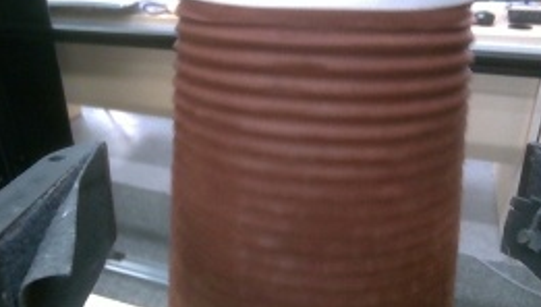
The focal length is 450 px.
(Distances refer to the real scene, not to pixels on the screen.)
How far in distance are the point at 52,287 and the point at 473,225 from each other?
184.1 centimetres

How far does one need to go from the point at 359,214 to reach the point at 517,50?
960 mm

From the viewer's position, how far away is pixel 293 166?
86 mm

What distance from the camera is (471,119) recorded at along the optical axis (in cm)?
143.7

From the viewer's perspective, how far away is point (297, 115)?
0.084m

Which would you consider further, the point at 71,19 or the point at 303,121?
the point at 71,19

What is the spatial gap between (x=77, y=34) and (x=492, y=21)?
3.938ft

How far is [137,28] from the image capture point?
3.827 feet

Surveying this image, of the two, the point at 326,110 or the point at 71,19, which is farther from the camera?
the point at 71,19

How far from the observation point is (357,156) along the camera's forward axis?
8.5 centimetres

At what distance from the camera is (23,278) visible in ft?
0.214

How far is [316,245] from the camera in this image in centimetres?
9.0

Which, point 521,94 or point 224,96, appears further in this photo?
point 521,94

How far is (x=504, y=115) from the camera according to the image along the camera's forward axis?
139.3 cm

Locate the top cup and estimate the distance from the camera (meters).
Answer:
[318, 169], 0.086 meters

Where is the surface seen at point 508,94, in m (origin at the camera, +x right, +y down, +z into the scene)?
(0.724, -0.180, 1.359)

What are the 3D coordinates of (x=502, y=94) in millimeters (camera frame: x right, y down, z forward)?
(709, -181, 1366)

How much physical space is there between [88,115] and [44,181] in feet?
7.031
